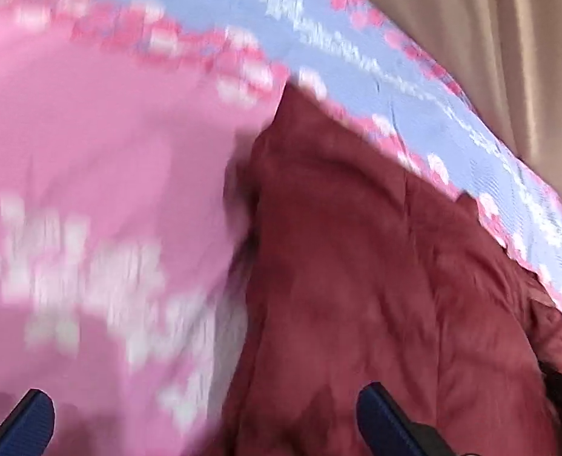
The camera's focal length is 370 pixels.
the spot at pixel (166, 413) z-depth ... 0.125 metres.
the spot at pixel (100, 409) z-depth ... 0.112 metres.
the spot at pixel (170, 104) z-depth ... 0.243 metres.
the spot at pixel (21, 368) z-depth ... 0.105 metres.
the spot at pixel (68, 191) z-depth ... 0.161 metres.
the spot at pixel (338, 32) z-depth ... 0.512 metres.
